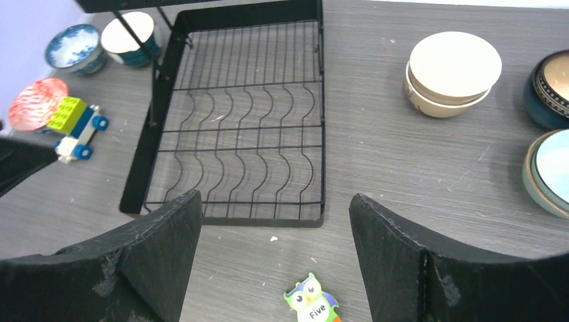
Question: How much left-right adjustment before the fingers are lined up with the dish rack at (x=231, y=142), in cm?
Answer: 7.8 cm to the left.

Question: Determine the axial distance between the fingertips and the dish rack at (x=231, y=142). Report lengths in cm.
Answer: 25.8 cm.

